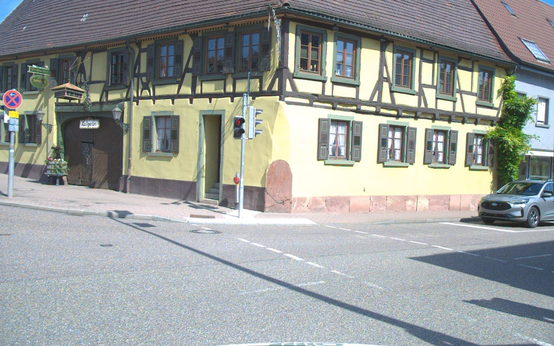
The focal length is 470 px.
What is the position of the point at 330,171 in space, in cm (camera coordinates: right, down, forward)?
(174, 4, 1646)

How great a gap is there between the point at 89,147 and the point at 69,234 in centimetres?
1319

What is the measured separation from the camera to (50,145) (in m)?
22.9

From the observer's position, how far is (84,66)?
75.1 ft

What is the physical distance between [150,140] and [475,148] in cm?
1408

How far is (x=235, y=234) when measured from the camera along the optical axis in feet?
35.3

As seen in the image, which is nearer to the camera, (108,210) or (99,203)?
(108,210)

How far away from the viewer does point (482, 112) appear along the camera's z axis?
20.2m

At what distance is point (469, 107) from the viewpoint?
19.7 m

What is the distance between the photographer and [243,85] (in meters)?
17.2

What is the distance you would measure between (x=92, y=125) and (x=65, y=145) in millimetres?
4337

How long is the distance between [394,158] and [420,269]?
37.7 ft

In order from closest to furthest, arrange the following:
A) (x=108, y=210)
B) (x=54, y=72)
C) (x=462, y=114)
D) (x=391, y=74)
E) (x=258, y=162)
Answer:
1. (x=108, y=210)
2. (x=258, y=162)
3. (x=391, y=74)
4. (x=462, y=114)
5. (x=54, y=72)

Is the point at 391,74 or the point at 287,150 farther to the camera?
the point at 391,74

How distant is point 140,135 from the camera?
69.5 feet

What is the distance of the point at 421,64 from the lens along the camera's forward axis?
18.3 m

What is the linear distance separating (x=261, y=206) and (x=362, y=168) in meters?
4.13

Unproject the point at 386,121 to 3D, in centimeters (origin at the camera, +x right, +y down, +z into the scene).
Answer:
(398, -176, 1773)

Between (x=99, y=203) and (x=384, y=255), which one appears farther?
(x=99, y=203)

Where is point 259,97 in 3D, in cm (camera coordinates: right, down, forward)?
(-76, -237, 1592)

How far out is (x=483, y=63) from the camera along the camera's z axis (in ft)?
65.9

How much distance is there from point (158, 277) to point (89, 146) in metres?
17.1

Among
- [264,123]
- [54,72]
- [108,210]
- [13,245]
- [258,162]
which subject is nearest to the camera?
[13,245]
